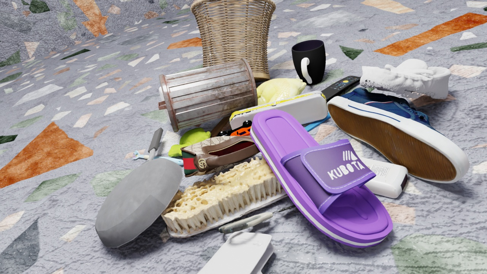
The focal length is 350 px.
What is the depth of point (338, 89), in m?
0.837
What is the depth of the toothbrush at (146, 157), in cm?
77.5
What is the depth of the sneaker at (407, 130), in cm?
59.8
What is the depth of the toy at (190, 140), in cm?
78.2
